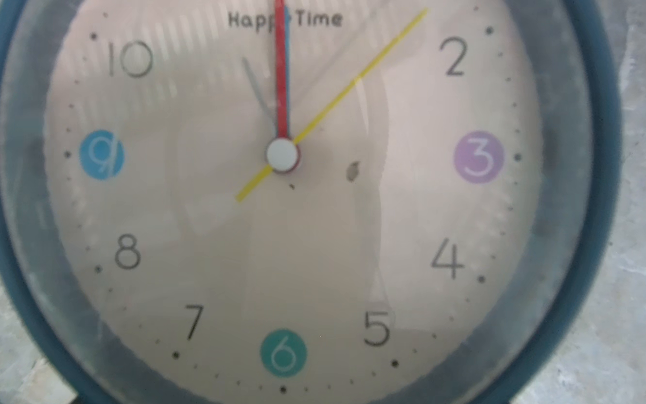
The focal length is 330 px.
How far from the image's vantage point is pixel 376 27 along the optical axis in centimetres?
7.7

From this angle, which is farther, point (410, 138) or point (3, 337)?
point (3, 337)

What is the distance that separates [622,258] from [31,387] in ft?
0.66

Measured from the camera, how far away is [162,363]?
79 millimetres

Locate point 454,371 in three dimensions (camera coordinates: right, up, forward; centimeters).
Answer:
(2.8, -3.4, 8.1)

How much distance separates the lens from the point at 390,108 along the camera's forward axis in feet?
0.26

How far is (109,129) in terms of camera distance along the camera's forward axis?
0.07 metres

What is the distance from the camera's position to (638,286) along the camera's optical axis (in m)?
0.12

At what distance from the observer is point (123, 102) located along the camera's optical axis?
0.07 meters

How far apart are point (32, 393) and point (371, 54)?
156 mm

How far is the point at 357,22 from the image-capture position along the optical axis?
7.7 centimetres

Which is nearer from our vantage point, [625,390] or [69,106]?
[69,106]

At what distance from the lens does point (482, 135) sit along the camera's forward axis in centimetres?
8.1

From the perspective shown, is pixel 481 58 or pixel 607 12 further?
pixel 607 12

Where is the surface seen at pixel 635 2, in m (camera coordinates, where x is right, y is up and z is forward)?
(0.094, 0.057, 0.108)

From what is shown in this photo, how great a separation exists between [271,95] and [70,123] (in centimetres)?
5.0

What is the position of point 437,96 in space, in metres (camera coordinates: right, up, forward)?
(0.026, 0.023, 0.080)

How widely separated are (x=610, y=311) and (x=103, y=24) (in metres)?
0.17

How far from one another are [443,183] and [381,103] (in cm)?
2.3

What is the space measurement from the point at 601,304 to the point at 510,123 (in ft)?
0.24

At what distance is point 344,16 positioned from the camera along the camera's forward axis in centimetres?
7.7
